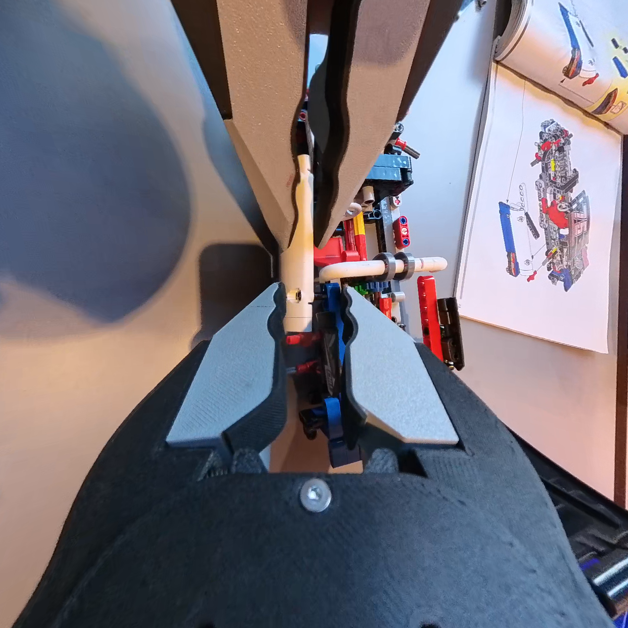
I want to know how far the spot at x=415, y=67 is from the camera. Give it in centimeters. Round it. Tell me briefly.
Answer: Looking through the camera, the spot at x=415, y=67 is about 9 cm away.
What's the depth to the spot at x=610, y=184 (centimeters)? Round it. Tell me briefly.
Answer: The spot at x=610, y=184 appears at a camera distance of 29 cm.
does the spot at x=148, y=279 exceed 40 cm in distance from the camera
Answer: no
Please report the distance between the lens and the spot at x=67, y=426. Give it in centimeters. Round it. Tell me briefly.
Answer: Along the camera's viewing axis, the spot at x=67, y=426 is 15 cm out.
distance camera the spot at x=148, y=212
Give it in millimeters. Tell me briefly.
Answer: In this image, the depth of the spot at x=148, y=212 is roughly 166 mm.
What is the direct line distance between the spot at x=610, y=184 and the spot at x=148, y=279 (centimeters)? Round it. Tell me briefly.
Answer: The straight-line distance between the spot at x=610, y=184 and the spot at x=148, y=279 is 47 cm.
